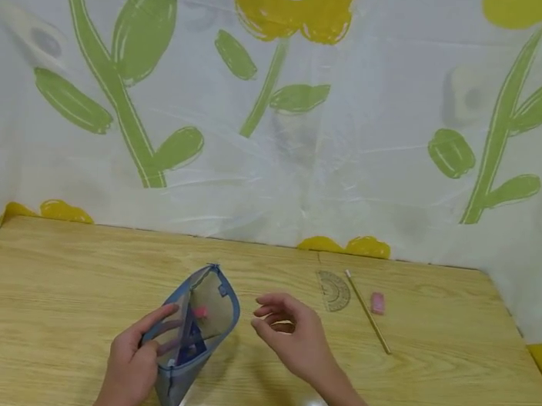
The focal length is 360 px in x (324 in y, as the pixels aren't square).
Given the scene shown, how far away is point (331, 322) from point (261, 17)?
1.717 ft

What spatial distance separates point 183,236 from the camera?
73.2cm

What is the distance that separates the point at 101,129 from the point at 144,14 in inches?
8.01

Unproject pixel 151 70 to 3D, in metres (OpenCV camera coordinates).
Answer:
(-0.165, -0.202, 0.511)

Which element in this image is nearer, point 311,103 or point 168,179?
point 311,103

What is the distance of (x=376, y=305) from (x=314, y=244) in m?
0.178

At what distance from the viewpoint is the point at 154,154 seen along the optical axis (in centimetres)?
60.5

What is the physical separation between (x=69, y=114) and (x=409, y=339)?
685 millimetres

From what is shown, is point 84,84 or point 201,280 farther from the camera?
point 201,280

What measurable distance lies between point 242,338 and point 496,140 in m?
0.549

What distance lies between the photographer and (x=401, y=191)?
656mm

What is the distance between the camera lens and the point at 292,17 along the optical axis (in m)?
0.464

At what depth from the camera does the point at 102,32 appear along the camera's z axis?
47.5cm

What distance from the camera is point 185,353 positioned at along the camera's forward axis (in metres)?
0.518

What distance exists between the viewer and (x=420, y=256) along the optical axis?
765 mm

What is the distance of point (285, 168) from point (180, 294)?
281 millimetres

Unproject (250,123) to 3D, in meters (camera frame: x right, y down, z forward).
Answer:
(-0.031, -0.136, 0.566)

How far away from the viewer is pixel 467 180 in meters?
0.644

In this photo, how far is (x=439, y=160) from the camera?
60.7 centimetres

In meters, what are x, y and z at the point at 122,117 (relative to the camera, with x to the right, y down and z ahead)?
(-0.225, -0.143, 0.559)

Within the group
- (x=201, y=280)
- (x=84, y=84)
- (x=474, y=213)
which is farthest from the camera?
(x=474, y=213)

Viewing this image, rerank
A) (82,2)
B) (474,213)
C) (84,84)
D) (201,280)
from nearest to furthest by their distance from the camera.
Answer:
(82,2) < (84,84) < (201,280) < (474,213)

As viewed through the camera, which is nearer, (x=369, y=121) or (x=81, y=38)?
(x=81, y=38)
